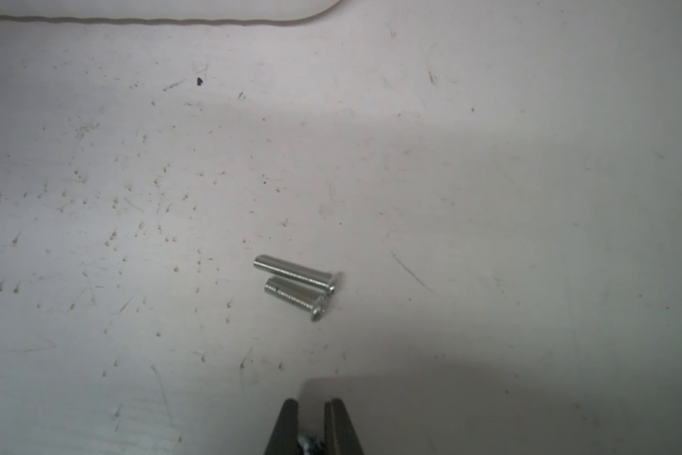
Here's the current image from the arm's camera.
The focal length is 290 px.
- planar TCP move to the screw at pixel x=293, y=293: 1 cm left, 3 cm up
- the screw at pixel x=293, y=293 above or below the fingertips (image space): above
